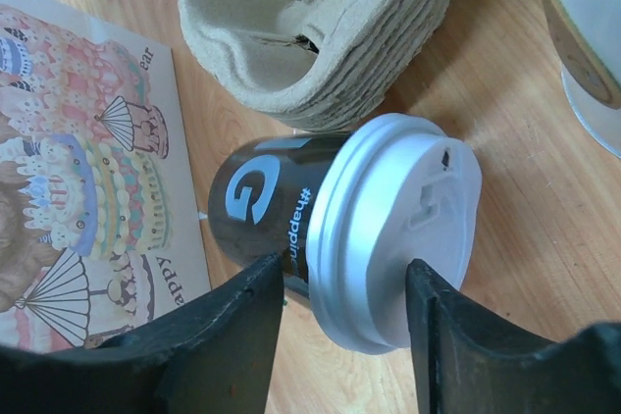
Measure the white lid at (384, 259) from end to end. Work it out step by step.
Physical size ≈ 8.6 cm
Endpoints: (361, 351), (420, 118)
Size in the image = √((420 − 361)² + (351 − 118)²) = 240 px
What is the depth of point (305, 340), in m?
0.236
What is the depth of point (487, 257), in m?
0.189
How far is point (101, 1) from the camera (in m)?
0.343
